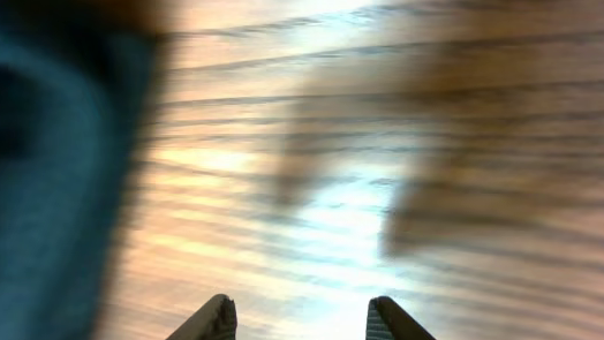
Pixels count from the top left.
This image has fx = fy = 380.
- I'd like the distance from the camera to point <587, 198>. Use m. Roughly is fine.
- 0.08 m
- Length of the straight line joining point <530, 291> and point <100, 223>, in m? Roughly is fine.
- 0.14 m
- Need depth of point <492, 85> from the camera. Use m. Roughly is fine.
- 0.08 m
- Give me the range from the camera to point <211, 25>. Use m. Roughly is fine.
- 0.09 m
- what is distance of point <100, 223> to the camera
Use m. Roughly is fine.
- 0.13 m
